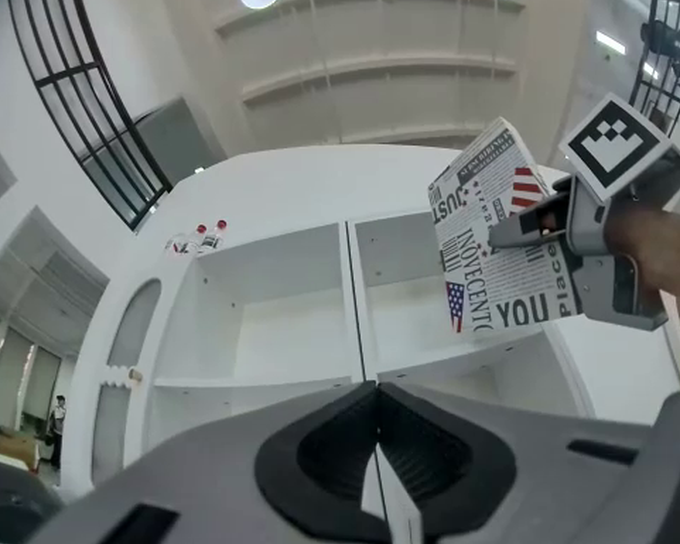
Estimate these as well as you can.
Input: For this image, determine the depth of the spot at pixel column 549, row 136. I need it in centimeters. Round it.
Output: 256 centimeters
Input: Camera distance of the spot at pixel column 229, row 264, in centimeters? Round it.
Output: 56 centimeters
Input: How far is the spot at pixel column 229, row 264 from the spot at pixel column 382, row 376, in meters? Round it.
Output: 0.48 meters
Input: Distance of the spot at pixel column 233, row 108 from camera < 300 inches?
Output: yes
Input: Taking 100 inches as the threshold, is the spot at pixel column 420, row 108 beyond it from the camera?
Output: yes
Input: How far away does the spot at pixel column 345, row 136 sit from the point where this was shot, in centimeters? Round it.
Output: 419 centimeters
